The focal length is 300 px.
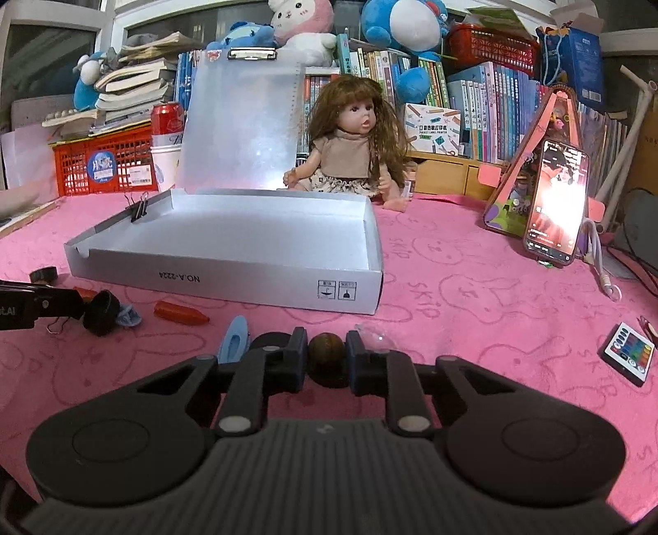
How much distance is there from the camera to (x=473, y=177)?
0.561 m

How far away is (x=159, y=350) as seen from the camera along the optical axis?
0.561 feet

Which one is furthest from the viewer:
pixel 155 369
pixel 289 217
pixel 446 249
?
pixel 289 217

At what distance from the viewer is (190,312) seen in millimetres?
196

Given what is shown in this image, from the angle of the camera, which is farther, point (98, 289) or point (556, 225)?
point (556, 225)

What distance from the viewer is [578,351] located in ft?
0.577

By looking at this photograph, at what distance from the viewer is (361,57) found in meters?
0.545

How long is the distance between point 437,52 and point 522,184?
0.429m

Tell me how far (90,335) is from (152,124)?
1.511 feet

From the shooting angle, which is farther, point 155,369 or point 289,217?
point 289,217

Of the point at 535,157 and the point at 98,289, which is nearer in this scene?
the point at 98,289

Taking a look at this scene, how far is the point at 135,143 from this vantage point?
544 millimetres

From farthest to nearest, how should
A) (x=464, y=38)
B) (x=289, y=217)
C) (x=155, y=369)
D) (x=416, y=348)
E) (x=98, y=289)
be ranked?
1. (x=464, y=38)
2. (x=289, y=217)
3. (x=98, y=289)
4. (x=416, y=348)
5. (x=155, y=369)

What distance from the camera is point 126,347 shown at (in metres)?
0.168

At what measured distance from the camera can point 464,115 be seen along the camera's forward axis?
1.766 feet

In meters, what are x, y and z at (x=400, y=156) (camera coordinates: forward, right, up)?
(0.503, 0.131, 0.185)

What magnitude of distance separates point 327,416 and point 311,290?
0.094m

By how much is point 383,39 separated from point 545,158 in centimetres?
41.4

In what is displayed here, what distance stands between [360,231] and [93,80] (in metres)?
0.746

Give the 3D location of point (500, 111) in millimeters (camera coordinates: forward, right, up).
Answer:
(536, 386, 332)

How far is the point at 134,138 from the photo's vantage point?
1.758ft

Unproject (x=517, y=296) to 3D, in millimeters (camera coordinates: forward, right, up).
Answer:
(254, 187, -33)

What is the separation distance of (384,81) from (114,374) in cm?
66.8
